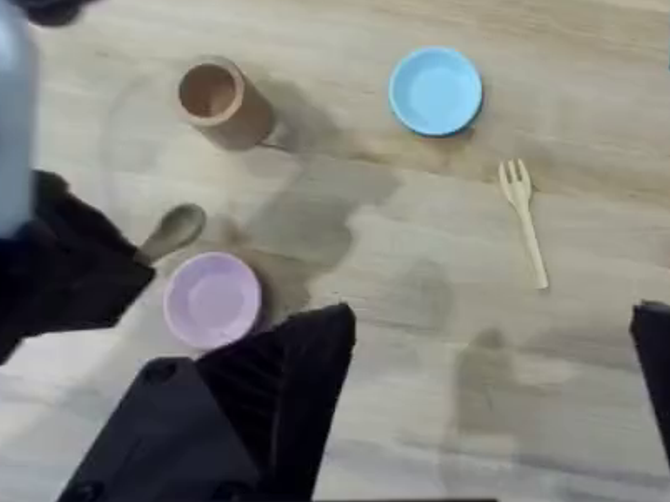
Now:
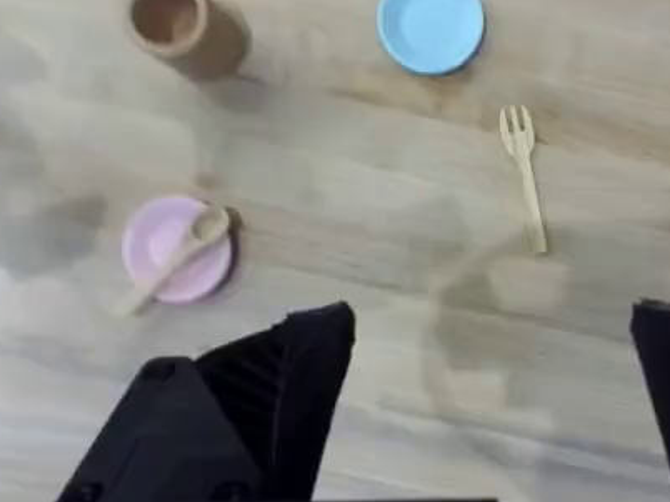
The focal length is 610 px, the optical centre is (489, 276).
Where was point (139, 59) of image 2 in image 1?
[182, 131]
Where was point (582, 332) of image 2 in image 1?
[586, 362]
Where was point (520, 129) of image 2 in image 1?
[518, 179]
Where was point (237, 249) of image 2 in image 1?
[267, 298]
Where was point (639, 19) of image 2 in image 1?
[617, 83]
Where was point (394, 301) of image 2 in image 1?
[409, 339]
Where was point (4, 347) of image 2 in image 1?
[47, 398]
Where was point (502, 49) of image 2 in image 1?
[499, 112]
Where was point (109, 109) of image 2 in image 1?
[153, 179]
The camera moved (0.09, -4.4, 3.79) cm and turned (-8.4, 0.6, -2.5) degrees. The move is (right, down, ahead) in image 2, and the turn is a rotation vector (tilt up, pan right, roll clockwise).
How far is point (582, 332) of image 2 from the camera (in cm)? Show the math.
Same point in image 1: (586, 362)
Lens distortion: small
Without the rotation = (586, 362) rotated by (8.4, -0.6, 2.5) degrees = (577, 276)
Shift in y = 276 - 332 = -56 px
Pixels from centre = 276 - 276 = 0 px
Depth = (focal length * move down - pixels from centre * move ahead) / shift = (610 * (-4.4) - 0 * 3.79) / (-56) = (-2684 - 0) / (-56) = -2684 / (-56) = 47.9 cm
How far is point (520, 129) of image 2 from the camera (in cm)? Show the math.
Same point in image 1: (518, 179)
Lens distortion: small
Without the rotation = (518, 179) rotated by (8.4, -0.6, 2.5) degrees = (519, 86)
Shift in y = 86 - 129 = -43 px
Pixels from centre = 86 - 276 = -190 px
Depth = (focal length * move down - pixels from centre * move ahead) / shift = (610 * (-4.4) - (-190) * 3.79) / (-43) = (-2684 - (-720.1)) / (-43) = -1963.9 / (-43) = 45.7 cm
